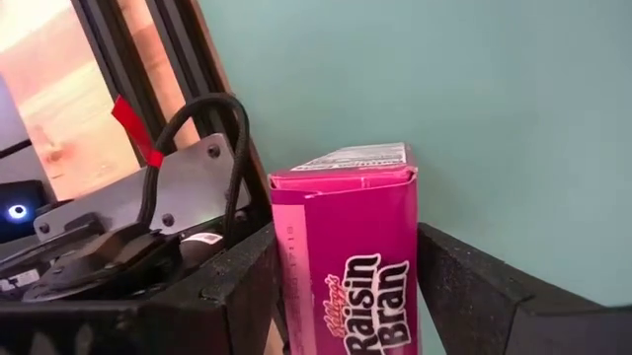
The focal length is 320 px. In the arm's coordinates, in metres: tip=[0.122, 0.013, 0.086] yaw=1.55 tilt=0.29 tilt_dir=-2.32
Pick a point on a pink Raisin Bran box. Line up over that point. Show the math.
Pink Raisin Bran box: at (346, 196)
Going straight down, the gripper lands at: (348, 236)
Offset right in the picture: about 0.004 m
Offset up in the picture: about 0.020 m
Picture right, in the arm's axes = (cos(yaw), sin(yaw)) = (cos(1.55), sin(1.55)) = (0.021, 1.000)
Picture up, in the arm's axes = (-sin(yaw), cos(yaw)) = (-1.000, 0.021)
Move = offset right * picture right + offset up * picture up = 0.004 * (0.021, 1.000) + 0.020 * (-1.000, 0.021) = (-0.020, 0.004) m
Goal = tip + move = (0.122, 0.013) + (-0.020, 0.004) = (0.102, 0.017) m
Length of the move = sqrt((-0.020)^2 + 0.004^2) = 0.02040 m
Lined up to begin with (within 0.02 m)? 0.02040 >= 0.02, so no
